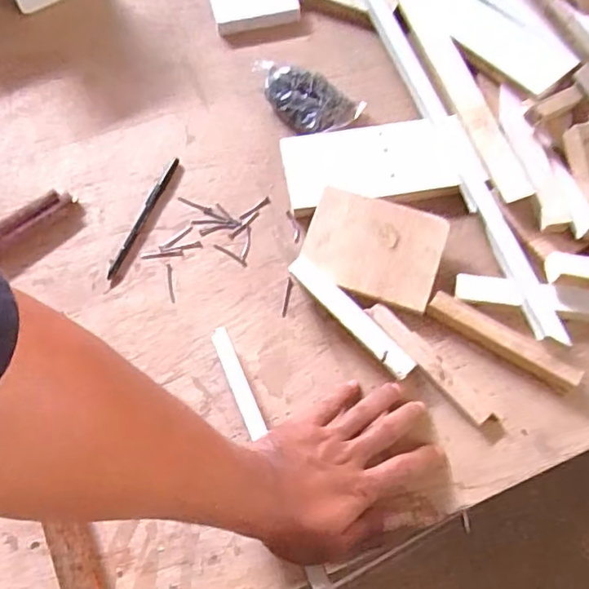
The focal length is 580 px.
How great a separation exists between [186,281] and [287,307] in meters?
0.103

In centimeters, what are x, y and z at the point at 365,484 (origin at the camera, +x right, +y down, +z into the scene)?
(5.5, 14.6, 44.5)

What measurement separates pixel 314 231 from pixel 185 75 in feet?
0.852

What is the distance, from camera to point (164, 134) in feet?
2.054

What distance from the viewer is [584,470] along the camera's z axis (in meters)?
1.094

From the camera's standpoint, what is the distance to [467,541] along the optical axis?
1.077 metres

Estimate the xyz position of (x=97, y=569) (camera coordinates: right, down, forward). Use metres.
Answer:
(-0.150, 0.210, 0.441)

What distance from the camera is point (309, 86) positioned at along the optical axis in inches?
23.98

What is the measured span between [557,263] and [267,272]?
0.872ft

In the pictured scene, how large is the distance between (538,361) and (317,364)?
0.624ft

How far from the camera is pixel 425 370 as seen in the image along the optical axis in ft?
1.655

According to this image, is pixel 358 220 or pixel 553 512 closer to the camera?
pixel 358 220

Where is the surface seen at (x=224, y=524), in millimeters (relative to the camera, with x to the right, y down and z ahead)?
(-45, 149, 375)

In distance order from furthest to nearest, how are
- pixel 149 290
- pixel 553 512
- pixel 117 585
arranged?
pixel 553 512
pixel 149 290
pixel 117 585

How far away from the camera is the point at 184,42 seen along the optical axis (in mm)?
676

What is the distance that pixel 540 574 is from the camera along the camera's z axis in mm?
1065

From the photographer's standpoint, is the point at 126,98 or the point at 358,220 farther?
the point at 126,98

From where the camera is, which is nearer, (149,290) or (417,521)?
(417,521)

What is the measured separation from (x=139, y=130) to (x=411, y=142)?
0.292 meters

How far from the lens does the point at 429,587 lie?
1049 mm

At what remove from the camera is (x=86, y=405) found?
25.0cm

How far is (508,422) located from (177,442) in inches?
12.39

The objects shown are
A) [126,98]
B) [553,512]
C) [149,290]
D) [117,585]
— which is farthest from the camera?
[553,512]
